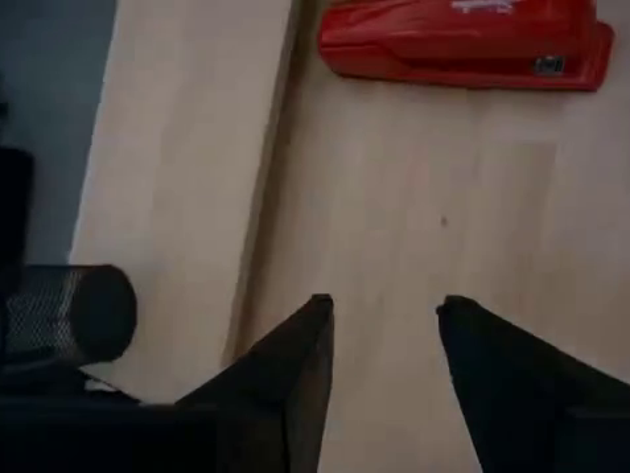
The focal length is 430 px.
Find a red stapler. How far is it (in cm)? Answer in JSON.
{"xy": [473, 42], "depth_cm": 23.6}
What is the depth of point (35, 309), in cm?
28.2
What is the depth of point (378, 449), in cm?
29.7
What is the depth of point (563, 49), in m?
0.221
